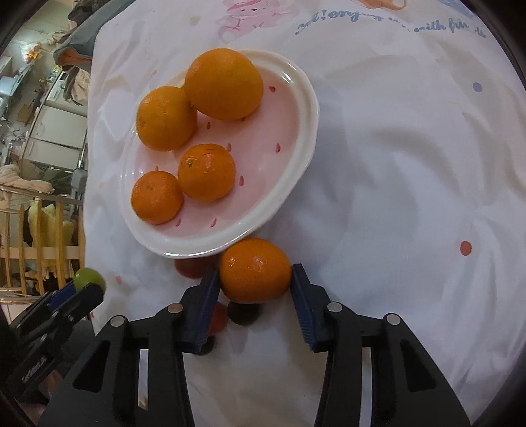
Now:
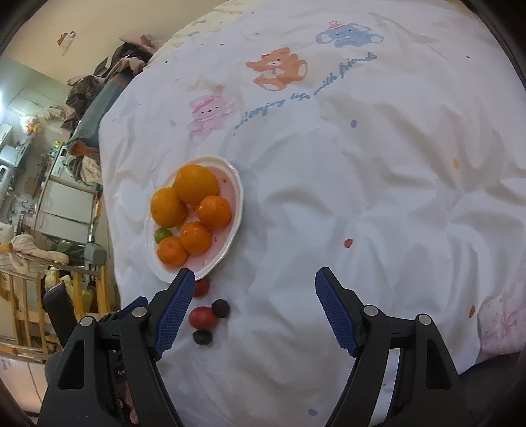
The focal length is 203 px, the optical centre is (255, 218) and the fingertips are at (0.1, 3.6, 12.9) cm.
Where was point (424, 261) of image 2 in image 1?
out of view
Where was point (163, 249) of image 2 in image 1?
[140, 193]
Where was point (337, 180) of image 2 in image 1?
[463, 146]
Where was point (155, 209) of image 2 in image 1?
[142, 118]
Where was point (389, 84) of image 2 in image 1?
out of view
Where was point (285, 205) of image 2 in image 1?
[396, 154]
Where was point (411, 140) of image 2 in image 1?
out of view
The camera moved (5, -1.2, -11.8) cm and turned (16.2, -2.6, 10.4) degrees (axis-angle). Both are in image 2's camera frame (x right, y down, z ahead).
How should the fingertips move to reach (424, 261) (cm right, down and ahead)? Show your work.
In image 1: out of view, so can't triangulate
Estimated depth ≈ 12.8 cm
Right of the camera ≈ 14.8 cm
Down from the camera ≈ 3.7 cm
From the fingertips = (right, down, depth) - fingertips = (14.8, 3.7, 12.8) - (0.1, 3.6, 12.9) = (14.7, 0.1, -0.1) cm
Between the fingers? no
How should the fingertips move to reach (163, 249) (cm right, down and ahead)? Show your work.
In image 1: (140, 193)
Lens distortion: too large to triangulate
Estimated depth ≈ 26.3 cm
Right of the camera ≈ -12.8 cm
Down from the camera ≈ 4.3 cm
From the fingertips = (right, down, depth) - fingertips = (-12.8, 4.3, 26.3) - (0.1, 3.6, 12.9) = (-12.9, 0.7, 13.4) cm
Between the fingers? no
